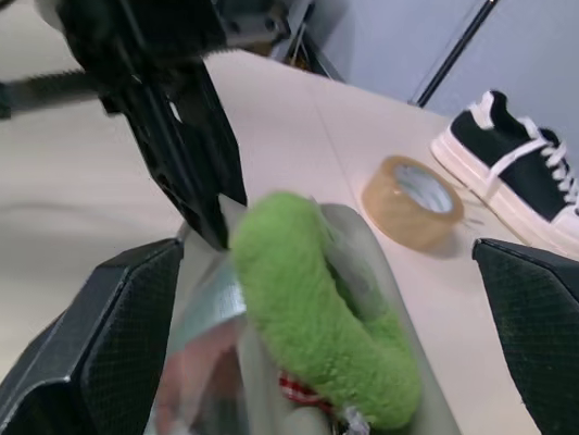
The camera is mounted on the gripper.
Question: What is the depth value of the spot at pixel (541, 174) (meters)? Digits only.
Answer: 0.544

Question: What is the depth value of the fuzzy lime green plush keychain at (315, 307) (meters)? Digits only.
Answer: 0.091

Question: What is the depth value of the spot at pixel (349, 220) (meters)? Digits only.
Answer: 0.174

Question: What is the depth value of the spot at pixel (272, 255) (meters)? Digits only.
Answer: 0.094

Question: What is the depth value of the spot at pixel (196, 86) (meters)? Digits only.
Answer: 0.166

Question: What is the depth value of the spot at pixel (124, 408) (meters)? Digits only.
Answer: 0.066

